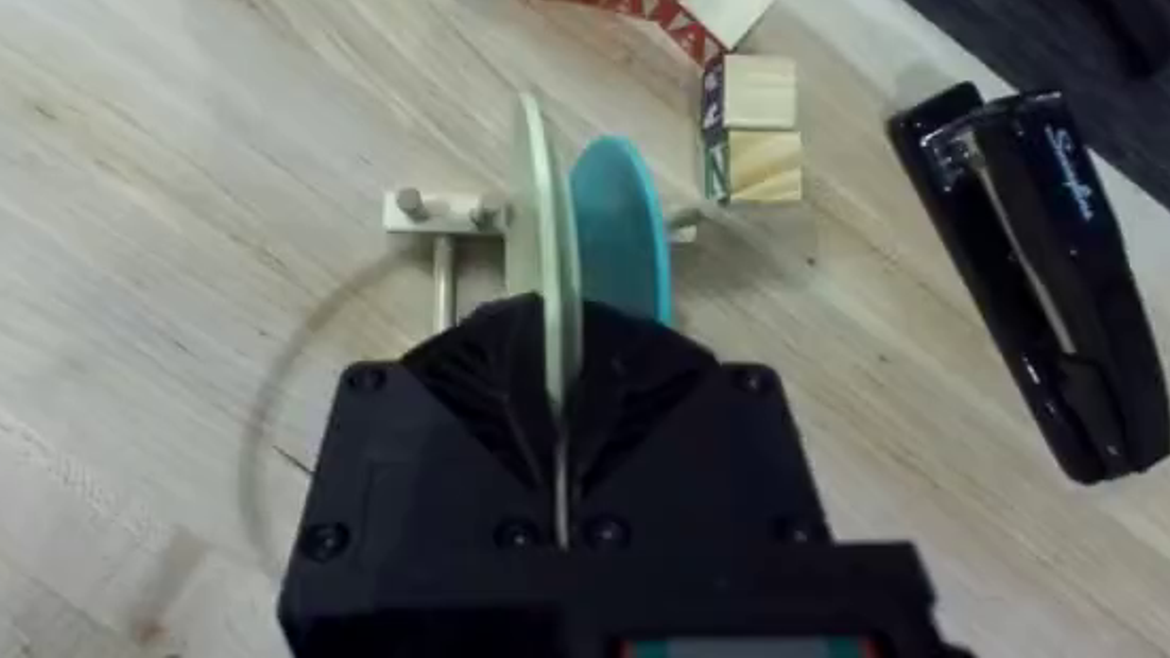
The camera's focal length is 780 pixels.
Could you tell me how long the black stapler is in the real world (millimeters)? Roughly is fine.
175 mm
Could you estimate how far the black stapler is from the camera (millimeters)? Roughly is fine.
313 mm
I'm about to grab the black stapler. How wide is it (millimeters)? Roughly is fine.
64 mm
